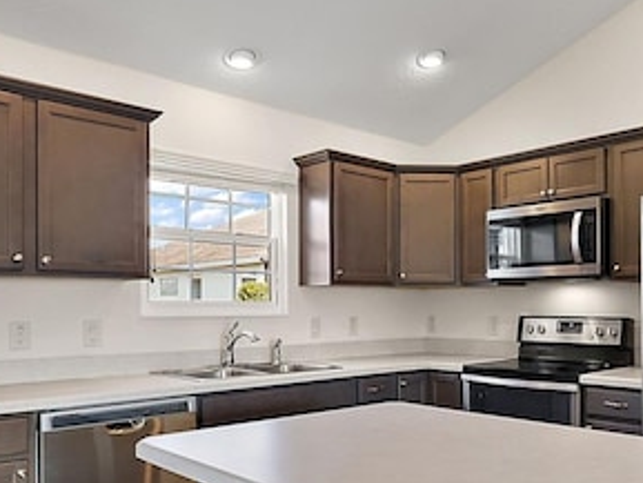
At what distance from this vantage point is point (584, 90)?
412 cm

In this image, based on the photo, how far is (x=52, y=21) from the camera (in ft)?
11.2

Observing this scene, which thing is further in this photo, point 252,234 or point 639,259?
point 252,234

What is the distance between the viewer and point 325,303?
4503 millimetres

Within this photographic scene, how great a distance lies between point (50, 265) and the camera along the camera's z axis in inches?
123

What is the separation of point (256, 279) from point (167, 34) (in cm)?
149

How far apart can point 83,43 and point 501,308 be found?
9.43 ft

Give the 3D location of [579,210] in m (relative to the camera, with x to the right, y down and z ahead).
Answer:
(1.46, -0.18, 3.64)

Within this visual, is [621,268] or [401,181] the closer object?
[621,268]

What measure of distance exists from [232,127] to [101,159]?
40.6 inches

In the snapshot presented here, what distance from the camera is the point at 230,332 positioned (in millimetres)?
3996

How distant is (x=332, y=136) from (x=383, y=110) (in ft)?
1.25

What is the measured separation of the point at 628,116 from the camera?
12.7ft

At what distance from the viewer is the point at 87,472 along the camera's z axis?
2.82 metres

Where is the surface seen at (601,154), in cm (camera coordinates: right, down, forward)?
(160, -50, 369)

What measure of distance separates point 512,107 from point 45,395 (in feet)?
10.8

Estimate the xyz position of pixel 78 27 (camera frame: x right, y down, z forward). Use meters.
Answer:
(-1.09, -0.97, 3.47)

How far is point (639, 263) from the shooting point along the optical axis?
340 centimetres

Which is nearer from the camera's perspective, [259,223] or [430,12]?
[430,12]

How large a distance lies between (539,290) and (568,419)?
1201 mm

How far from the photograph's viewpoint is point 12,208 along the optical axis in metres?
3.05
